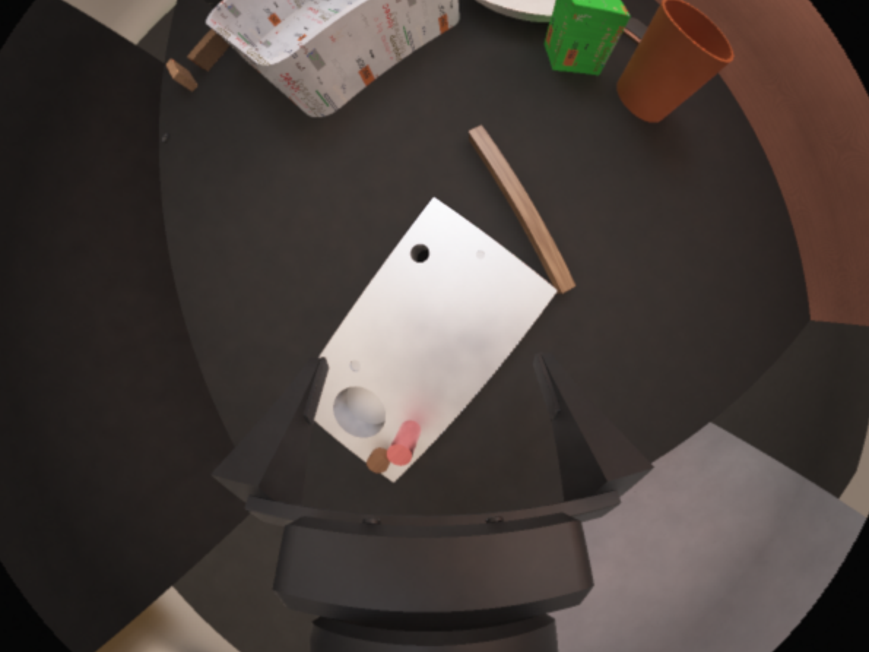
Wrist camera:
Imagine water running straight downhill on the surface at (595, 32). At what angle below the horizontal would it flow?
90 degrees
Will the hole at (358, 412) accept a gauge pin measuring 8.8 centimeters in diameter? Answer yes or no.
No
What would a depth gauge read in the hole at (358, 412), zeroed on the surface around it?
2.7 centimeters
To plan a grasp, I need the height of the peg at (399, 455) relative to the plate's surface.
3.9 centimeters
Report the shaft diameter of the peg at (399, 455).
1.6 centimeters
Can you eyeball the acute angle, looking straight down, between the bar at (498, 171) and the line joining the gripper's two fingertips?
64 degrees
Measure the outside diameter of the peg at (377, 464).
1.7 centimeters
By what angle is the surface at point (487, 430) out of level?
0 degrees
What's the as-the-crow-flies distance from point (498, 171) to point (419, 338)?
13.6 centimeters
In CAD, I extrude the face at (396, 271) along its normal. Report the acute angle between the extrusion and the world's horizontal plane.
90 degrees
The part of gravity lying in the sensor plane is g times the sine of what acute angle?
8 degrees
